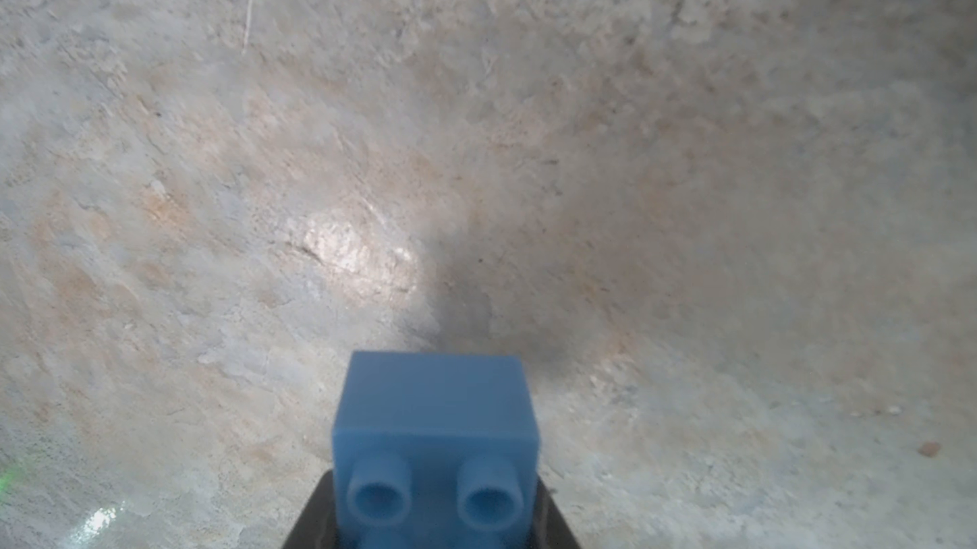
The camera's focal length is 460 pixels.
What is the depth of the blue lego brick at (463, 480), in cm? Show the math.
Physical span ≈ 3.3 cm
Edges: (335, 480), (536, 480)
Span in pixels = 536 - 335 = 201 px
Depth = focal length × physical span / span in pixels = 460 × 3.3 / 201 = 7.6 cm
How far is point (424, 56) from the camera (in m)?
0.096
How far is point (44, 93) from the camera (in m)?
0.117
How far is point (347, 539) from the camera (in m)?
0.078
